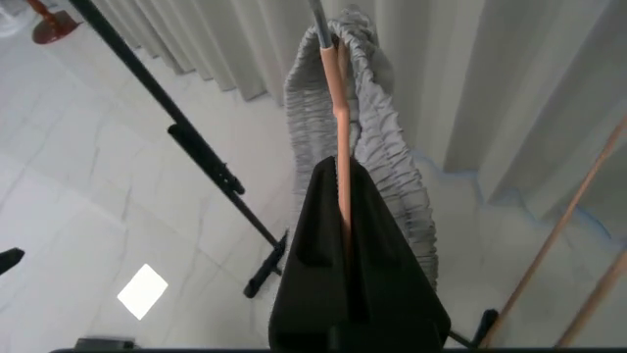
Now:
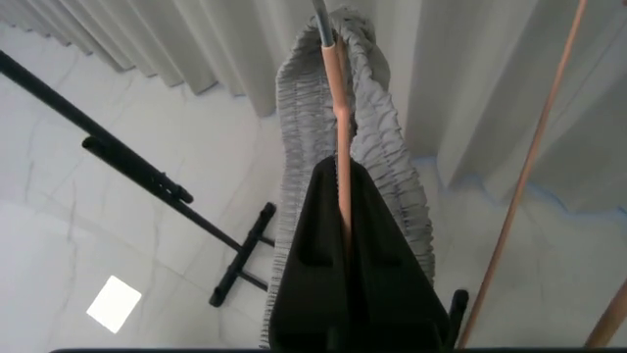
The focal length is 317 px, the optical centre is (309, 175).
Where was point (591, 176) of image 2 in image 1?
out of view
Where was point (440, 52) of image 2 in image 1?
[488, 71]
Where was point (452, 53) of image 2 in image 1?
[500, 72]
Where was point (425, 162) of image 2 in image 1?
[465, 177]
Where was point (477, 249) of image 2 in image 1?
[512, 268]
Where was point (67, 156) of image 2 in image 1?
[127, 147]
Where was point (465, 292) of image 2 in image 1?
[495, 312]
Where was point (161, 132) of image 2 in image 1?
[212, 132]
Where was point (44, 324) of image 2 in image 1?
[96, 295]
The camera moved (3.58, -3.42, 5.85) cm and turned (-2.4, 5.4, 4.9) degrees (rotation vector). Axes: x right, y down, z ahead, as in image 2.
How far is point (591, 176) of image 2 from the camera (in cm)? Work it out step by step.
In image 1: out of view, so can't triangulate
Depth by eye: about 85.0 cm
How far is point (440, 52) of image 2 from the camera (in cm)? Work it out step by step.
In image 1: (488, 71)
Lens distortion: small
Without the rotation = (488, 71) rotated by (2.4, -5.4, -4.9) degrees = (443, 48)
Shift in y = 48 - 52 = -4 px, too small to triangulate
Depth by eye: about 75.8 cm
